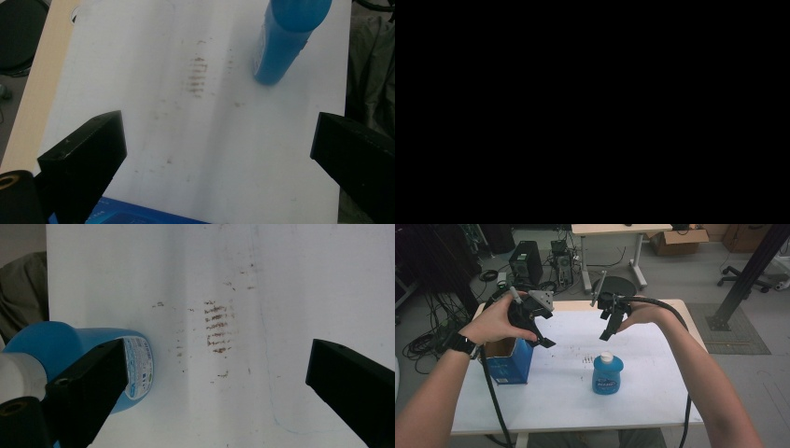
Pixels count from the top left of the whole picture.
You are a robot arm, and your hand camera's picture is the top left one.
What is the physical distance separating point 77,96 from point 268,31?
34.5cm

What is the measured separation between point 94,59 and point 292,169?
39.5 centimetres

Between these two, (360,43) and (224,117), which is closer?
(224,117)

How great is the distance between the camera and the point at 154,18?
38.0 cm

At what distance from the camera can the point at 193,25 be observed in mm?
367

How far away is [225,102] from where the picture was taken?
0.335m

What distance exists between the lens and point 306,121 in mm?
314

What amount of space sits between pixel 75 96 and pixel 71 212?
1.211ft

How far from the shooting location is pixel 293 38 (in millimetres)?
192

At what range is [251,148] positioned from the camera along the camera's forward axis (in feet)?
1.040

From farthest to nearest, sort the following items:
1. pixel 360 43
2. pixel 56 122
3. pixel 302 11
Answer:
pixel 360 43
pixel 56 122
pixel 302 11

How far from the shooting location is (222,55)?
350mm

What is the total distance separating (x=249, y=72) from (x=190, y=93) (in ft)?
0.344

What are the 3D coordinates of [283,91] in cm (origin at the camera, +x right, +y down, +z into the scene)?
(13.9, -3.4, 32.6)

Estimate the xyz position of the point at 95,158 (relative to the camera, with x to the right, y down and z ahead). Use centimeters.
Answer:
(-3.7, 1.7, 7.3)

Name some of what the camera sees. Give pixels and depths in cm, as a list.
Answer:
- bottle (283, 38): 19.7 cm

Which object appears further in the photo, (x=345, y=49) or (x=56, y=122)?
(x=56, y=122)

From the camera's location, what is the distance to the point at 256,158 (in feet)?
1.029
